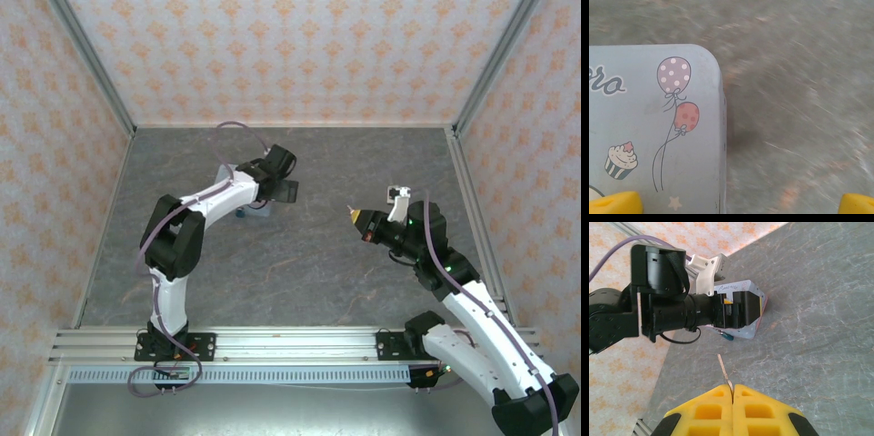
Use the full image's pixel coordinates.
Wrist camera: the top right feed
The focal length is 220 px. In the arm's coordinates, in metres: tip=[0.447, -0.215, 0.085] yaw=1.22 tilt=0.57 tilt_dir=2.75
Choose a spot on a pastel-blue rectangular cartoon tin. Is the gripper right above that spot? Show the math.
Pastel-blue rectangular cartoon tin: pixel (633, 138)
Going straight down, the gripper lands at: (738, 179)
Error right in the image ≈ -0.044 m
Error up in the image ≈ 0.028 m
Image right, in the arm's axes = (cos(yaw), sin(yaw)) = (cos(1.22), sin(1.22)) = (0.344, 0.939)
Image up, in the arm's axes = (-sin(yaw), cos(yaw)) = (-0.939, 0.344)
Move = error right × image right + error up × image up = -0.044 × (0.344, 0.939) + 0.028 × (-0.939, 0.344) = (-0.041, -0.032) m
Goal = tip + move = (0.447, -0.215) + (-0.041, -0.032) = (0.406, -0.247) m
Length of the move = √((-0.041)² + (-0.032)²) = 0.052 m
Lined up (within 0.02 m)? 0.052 ≥ 0.02, so no
